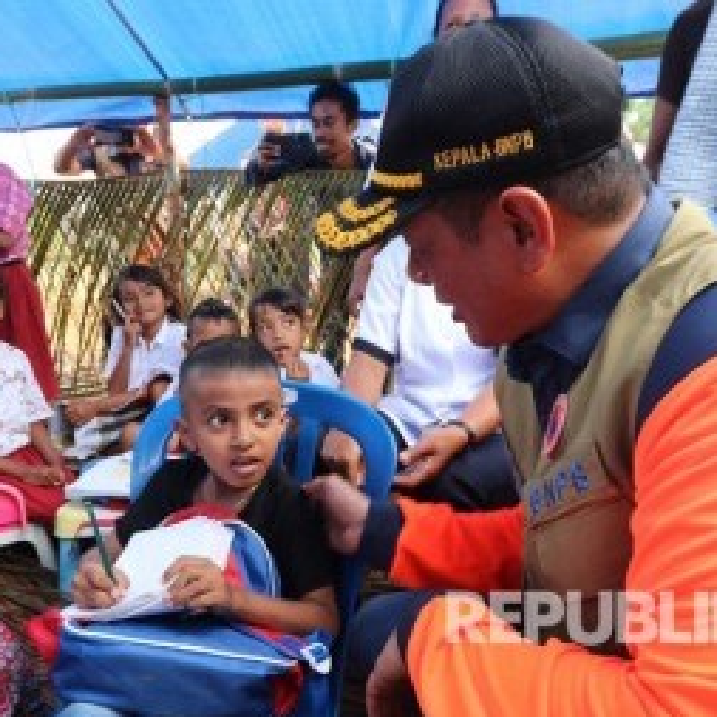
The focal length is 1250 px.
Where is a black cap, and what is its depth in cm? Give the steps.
Pixel: (483, 123)
Edges: (315, 228), (605, 55)
Apparent size = sqrt((605 - 315)^2 + (228 - 55)^2) = 338 px
Real size ≈ 28.1 cm
Depth = focal length * real size / apparent size = 1250 * 28.1 / 338 = 103.9 cm
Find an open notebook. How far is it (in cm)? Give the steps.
Pixel: (157, 562)
Edges: (77, 619), (219, 522)
Apparent size = sqrt((219 - 77)^2 + (619 - 522)^2) = 172 px
Real size ≈ 21.4 cm
Depth = focal length * real size / apparent size = 1250 * 21.4 / 172 = 155.5 cm
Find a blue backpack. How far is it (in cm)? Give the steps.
Pixel: (194, 656)
Edges: (52, 675), (327, 639)
Apparent size = sqrt((327 - 52)^2 + (675 - 639)^2) = 277 px
Real size ≈ 32.4 cm
Depth = focal length * real size / apparent size = 1250 * 32.4 / 277 = 146.2 cm
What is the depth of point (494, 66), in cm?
103.6
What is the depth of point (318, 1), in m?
3.225
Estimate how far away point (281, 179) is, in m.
3.901
